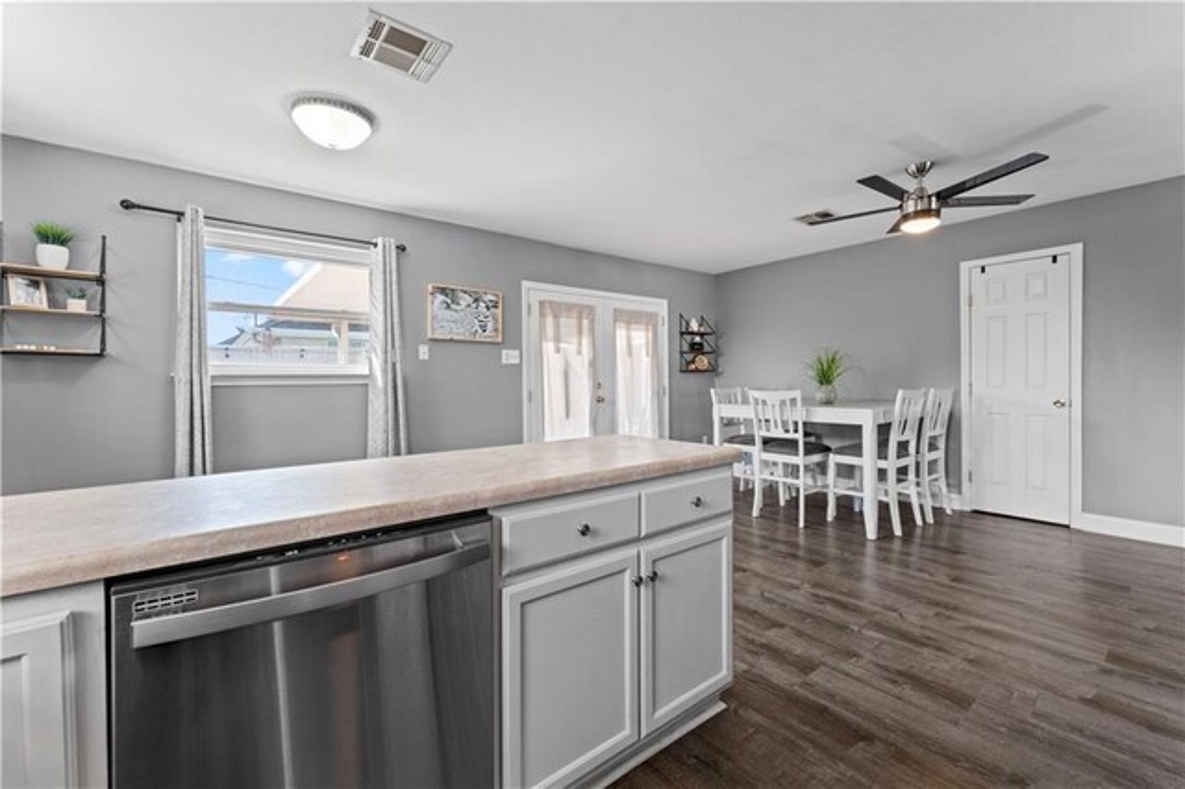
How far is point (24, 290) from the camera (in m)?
2.69
